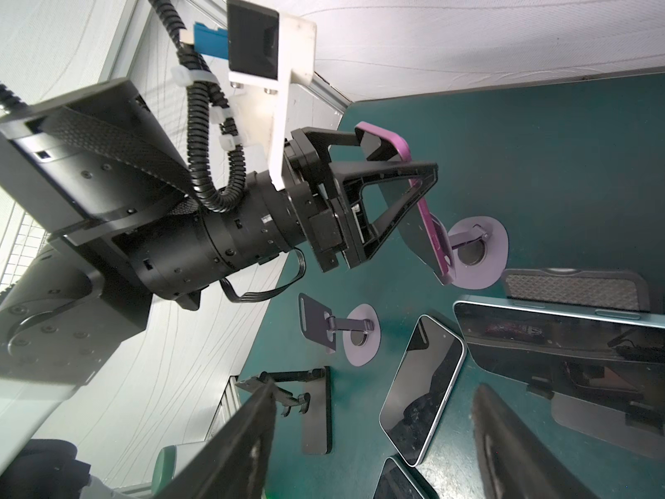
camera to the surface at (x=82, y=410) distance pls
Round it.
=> Estimated at 0.68 meters.
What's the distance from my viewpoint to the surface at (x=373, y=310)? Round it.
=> Looks like 0.43 meters.
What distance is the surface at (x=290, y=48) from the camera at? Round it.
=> 0.15 meters, roughly.
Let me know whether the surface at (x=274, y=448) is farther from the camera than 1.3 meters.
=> No
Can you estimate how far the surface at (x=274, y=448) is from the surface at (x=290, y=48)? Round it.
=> Best guess: 0.60 meters.
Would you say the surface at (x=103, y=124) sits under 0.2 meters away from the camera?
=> Yes
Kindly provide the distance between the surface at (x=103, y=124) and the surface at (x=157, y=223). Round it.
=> Roughly 0.06 meters.
